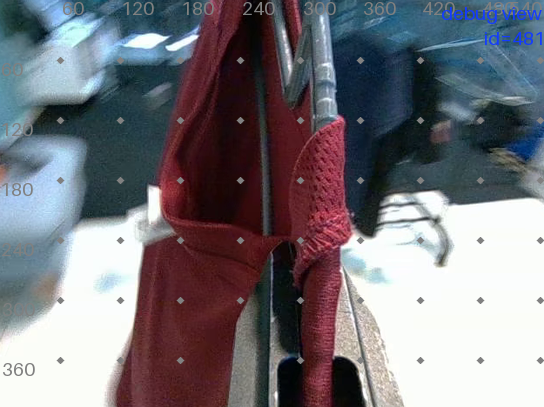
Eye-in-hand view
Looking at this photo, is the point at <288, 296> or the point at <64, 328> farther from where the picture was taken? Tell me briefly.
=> That's the point at <64, 328>.
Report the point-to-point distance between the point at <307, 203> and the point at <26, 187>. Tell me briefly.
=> About 1.024 meters.
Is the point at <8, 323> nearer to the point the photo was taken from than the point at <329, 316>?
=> No.
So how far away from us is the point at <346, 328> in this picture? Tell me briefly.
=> 0.066 meters or so.
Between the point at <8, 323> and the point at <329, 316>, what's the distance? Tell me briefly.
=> That's roughly 1.165 meters.
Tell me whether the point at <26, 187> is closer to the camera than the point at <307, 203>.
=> No.
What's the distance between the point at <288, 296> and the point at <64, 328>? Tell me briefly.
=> Just about 1.077 meters.
